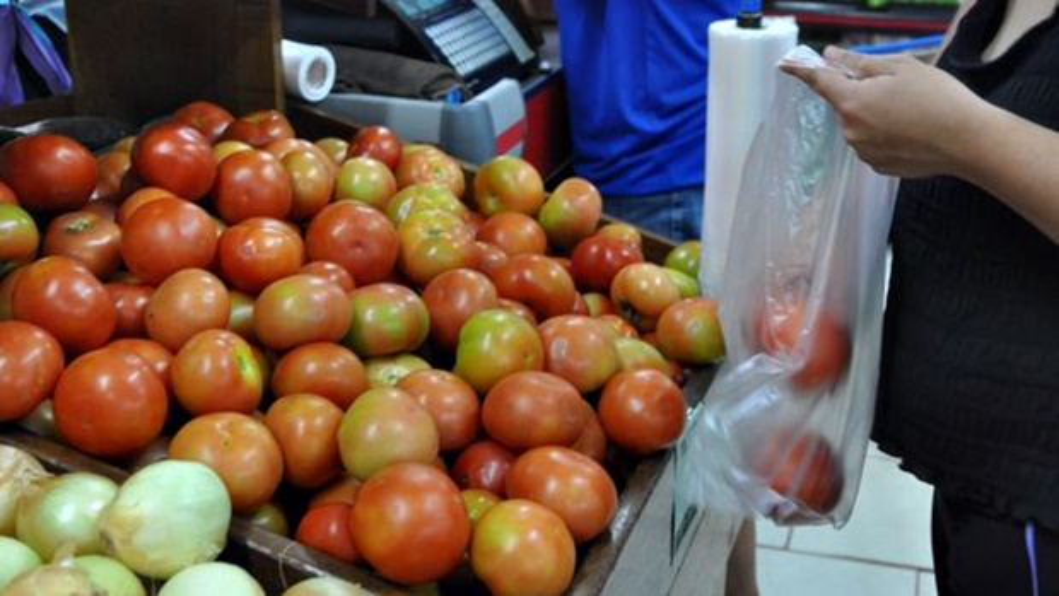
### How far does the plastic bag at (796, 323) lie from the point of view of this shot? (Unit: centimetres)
Maybe 139.1 cm.

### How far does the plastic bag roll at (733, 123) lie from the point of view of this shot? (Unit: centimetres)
Maybe 168.1 cm.

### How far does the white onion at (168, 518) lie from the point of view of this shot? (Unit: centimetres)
Maybe 113.9 cm.

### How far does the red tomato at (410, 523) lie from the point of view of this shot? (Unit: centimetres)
Maybe 116.0 cm.

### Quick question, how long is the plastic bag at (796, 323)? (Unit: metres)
I'd say 0.343 m.

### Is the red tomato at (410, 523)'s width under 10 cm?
Yes

